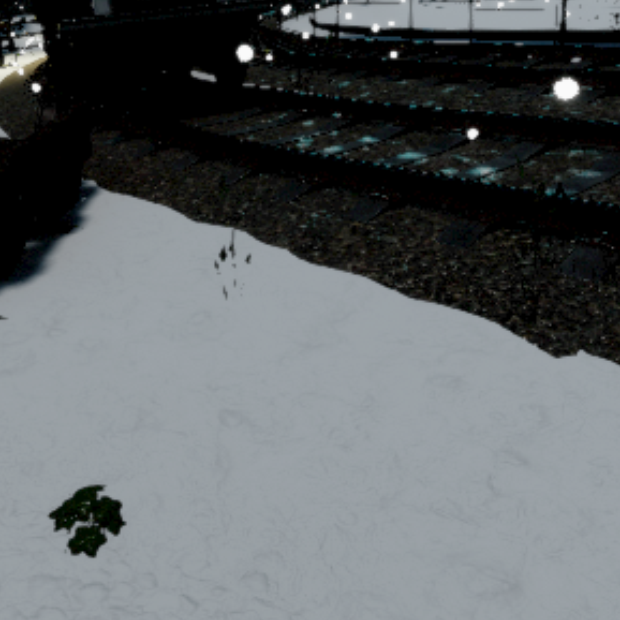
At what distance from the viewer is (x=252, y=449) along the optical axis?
290cm

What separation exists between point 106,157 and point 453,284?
481cm

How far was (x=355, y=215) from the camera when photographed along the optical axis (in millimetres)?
5126

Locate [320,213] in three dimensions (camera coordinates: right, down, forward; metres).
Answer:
(0.05, -0.76, 5.28)

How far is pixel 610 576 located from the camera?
240cm

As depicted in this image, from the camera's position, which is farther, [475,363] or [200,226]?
[200,226]

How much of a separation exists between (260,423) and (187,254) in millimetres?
2092

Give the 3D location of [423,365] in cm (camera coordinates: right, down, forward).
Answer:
(50, 23, 347)

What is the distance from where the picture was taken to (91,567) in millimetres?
2308

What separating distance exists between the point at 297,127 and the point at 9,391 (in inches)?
225

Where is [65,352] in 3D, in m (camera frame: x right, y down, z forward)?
(-1.33, 0.23, 3.61)

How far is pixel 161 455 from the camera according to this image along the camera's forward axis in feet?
9.33

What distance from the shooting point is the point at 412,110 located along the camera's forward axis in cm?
753

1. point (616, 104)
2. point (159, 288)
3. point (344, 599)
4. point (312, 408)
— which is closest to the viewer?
point (344, 599)

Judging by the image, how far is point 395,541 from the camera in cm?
250

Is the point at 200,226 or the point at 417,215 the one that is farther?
the point at 200,226

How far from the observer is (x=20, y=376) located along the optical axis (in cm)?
340

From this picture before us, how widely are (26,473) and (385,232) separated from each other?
2.94 metres

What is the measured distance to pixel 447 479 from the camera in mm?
2777

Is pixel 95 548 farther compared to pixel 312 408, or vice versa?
pixel 312 408

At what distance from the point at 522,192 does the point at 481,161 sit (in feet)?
5.80

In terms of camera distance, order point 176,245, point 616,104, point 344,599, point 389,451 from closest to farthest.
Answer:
1. point 344,599
2. point 389,451
3. point 176,245
4. point 616,104

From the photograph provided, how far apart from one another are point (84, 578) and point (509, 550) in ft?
4.46
